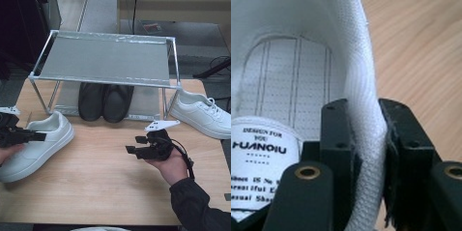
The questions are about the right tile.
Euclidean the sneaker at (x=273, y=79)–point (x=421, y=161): 10.4 centimetres
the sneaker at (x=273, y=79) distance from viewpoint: 16.0 centimetres
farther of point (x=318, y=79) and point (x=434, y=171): point (x=318, y=79)
